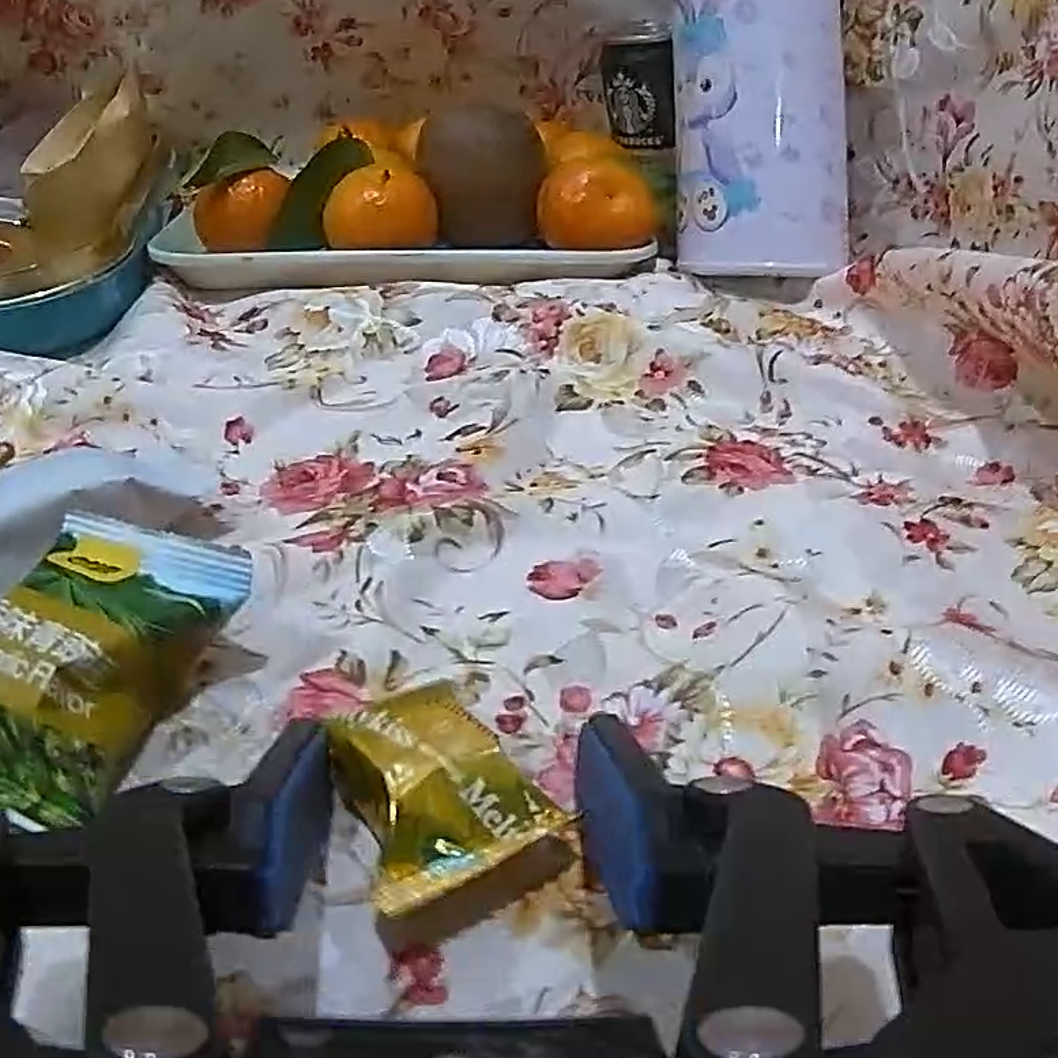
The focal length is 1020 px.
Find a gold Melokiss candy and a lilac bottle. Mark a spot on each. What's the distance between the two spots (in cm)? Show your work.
Gold Melokiss candy: at (469, 834), depth: about 13.2 cm
Lilac bottle: at (763, 181), depth: about 32.7 cm
Offset across the image: about 18.5 cm
Depth offset = 32.7 - 13.2 = 19.5 cm
Total distance = sqrt(offset across the image^2 + depth offset^2) = sqrt(18.5^2 + 19.5^2) = 26.9 cm
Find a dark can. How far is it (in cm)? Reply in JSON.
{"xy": [635, 59], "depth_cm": 38.2}
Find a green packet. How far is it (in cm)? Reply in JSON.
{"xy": [90, 648], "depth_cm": 16.8}
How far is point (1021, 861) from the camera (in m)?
0.074
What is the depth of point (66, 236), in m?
0.339
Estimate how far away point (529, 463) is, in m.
0.255
